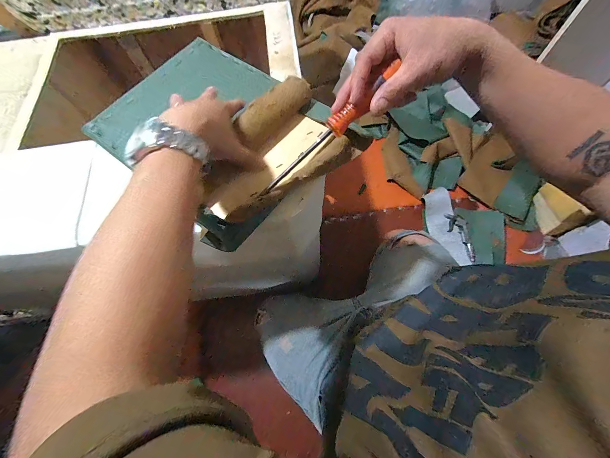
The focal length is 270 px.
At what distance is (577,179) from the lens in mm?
300

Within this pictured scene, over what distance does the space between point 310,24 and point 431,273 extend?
1190 mm

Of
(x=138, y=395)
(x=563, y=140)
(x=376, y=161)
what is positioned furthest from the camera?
(x=376, y=161)

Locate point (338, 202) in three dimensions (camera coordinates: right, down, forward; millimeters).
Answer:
(119, -95, 958)

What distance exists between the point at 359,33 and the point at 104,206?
107.5 centimetres

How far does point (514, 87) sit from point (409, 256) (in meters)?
0.45

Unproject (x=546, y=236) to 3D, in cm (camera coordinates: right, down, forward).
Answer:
(76.7, 2.4, 84.3)

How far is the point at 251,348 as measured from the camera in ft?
2.95

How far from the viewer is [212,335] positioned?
0.87 m

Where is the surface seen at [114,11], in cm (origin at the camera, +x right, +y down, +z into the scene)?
(-48.4, -55.2, 67.8)

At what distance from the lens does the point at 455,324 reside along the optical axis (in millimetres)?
313

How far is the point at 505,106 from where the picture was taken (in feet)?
1.00

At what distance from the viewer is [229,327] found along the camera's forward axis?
0.90 metres

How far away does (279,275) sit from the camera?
0.79 metres

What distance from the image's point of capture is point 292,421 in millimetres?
802

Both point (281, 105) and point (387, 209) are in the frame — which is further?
point (387, 209)

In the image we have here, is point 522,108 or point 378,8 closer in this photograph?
point 522,108

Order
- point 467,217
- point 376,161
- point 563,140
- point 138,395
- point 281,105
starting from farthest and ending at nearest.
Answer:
1. point 376,161
2. point 467,217
3. point 281,105
4. point 563,140
5. point 138,395

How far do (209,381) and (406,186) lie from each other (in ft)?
2.99

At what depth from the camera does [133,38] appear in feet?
2.32

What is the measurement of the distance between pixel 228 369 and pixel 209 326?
5.83 inches

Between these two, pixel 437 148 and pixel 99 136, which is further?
pixel 437 148

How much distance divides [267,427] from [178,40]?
111.6cm
